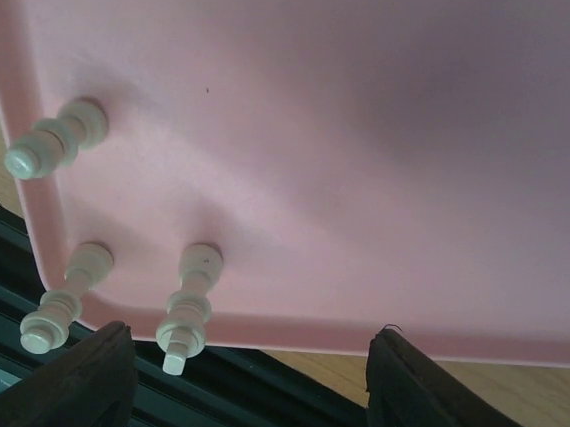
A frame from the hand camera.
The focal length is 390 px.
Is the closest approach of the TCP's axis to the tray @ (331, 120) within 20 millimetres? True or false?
False.

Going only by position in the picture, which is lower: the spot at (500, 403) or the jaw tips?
The spot at (500, 403).

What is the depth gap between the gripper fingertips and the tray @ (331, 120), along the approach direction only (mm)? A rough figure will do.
66 millimetres.

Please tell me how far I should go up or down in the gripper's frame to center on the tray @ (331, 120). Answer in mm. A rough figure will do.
41 millimetres up.

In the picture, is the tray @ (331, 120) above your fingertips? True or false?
True.

